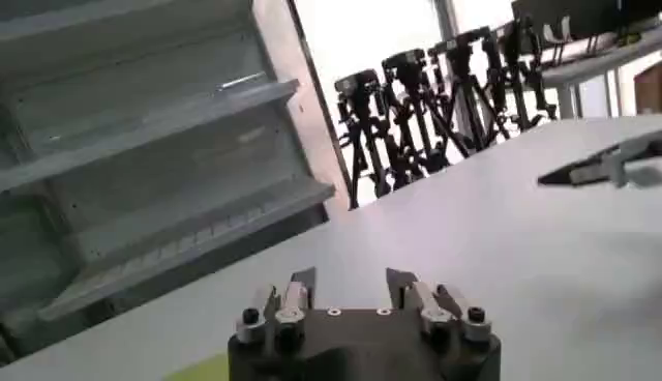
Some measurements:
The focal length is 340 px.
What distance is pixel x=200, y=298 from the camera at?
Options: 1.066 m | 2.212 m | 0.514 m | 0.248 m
0.514 m
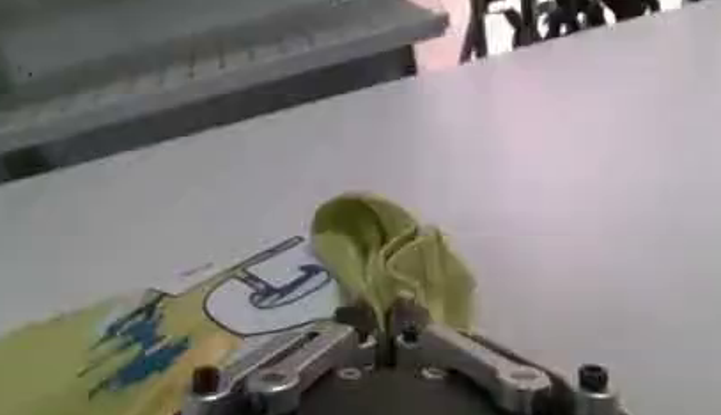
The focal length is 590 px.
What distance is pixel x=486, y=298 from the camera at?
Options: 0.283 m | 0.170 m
0.283 m
